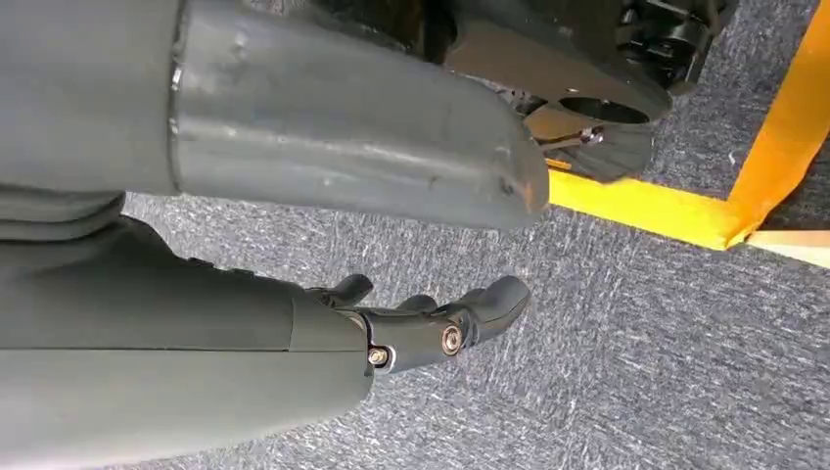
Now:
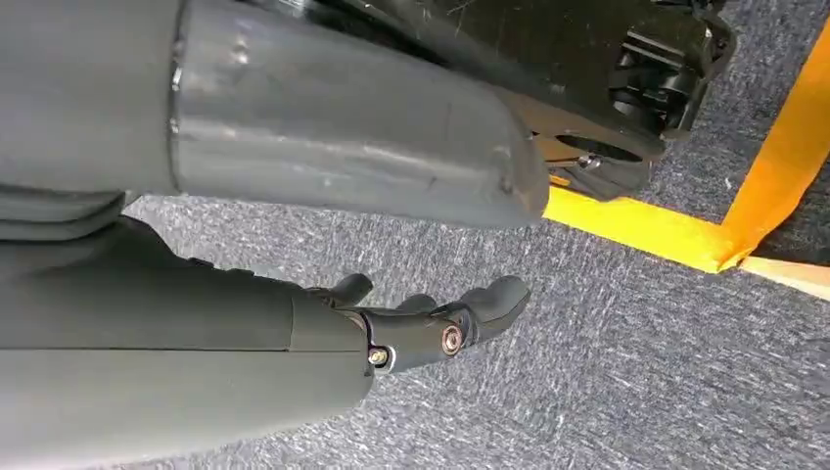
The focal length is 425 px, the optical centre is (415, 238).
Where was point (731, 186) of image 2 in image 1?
[735, 161]
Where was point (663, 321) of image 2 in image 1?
[671, 301]
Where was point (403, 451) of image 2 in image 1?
[415, 445]
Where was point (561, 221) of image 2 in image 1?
[565, 205]
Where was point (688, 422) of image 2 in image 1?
[701, 402]
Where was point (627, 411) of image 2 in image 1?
[639, 394]
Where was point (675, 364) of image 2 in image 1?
[686, 344]
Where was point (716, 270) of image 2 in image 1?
[724, 247]
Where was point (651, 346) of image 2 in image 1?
[660, 326]
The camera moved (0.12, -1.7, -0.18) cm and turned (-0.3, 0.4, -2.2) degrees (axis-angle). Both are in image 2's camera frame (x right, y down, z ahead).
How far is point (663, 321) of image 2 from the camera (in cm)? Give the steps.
Same point in image 1: (671, 301)
Lens distortion: small
Corrected for the turn = (671, 301) rotated by (0.3, -0.4, 2.2) degrees = (664, 308)
Parallax in y = 308 - 321 = -13 px
Pixels from centre = 308 - 238 = 70 px
Depth = (focal length * move down - pixels from centre * move ahead) / parallax = (425 * (-1.7) - 70 * (-0.18)) / (-13) = (-722.5 - (-12.6)) / (-13) = -709.9 / (-13) = 54.6 cm
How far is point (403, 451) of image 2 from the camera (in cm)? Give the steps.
Same point in image 1: (415, 445)
Lens distortion: small
Corrected for the turn = (415, 445) rotated by (0.3, -0.4, 2.2) degrees = (404, 442)
Parallax in y = 442 - 451 = -9 px, too small to triangulate
Estimated depth: about 71.3 cm
